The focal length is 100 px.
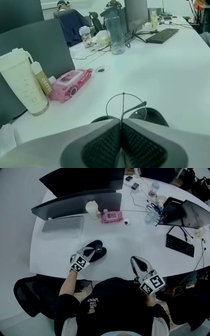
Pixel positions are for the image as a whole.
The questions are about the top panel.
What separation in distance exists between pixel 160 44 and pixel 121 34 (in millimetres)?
249

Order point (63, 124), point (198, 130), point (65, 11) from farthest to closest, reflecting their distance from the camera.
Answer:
point (65, 11)
point (63, 124)
point (198, 130)

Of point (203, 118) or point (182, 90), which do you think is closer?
point (203, 118)

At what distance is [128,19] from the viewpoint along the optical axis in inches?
18.87

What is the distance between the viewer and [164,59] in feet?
1.303

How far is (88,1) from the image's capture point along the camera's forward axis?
3219 millimetres

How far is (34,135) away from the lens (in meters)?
0.252

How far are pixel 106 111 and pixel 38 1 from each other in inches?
23.47

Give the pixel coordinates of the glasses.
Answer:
[149,115]

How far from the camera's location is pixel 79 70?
16.55 inches

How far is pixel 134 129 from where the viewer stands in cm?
8.9

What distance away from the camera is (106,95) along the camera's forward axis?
0.322 metres

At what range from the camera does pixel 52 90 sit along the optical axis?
1.131 feet

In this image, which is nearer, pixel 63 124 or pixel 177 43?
pixel 63 124

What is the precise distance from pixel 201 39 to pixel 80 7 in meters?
3.980

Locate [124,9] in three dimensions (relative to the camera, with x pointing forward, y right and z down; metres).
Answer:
(0.457, 0.095, -0.391)

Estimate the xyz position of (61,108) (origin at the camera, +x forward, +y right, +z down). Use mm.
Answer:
(322, -135, 78)

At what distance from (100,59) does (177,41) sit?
1.619 feet
